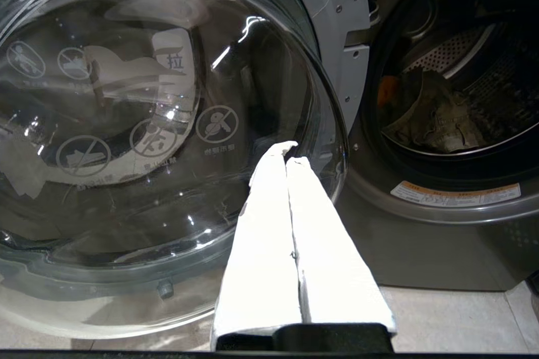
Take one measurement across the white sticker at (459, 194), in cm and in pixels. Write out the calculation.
True span ≈ 24.5 cm
Edges: (391, 193), (520, 196)
Span in the image = √((520 - 391)² + (196 - 193)²) = 129 px
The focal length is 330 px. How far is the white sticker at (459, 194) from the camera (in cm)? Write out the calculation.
Distance from the camera = focal length × true span / span in the image = 330 × 24.5 / 129 = 62.7 cm
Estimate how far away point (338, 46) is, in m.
0.372
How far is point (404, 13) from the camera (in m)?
0.437
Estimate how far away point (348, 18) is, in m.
0.358
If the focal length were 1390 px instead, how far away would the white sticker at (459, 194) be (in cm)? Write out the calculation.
Distance from the camera = focal length × true span / span in the image = 1390 × 24.5 / 129 = 264.0 cm
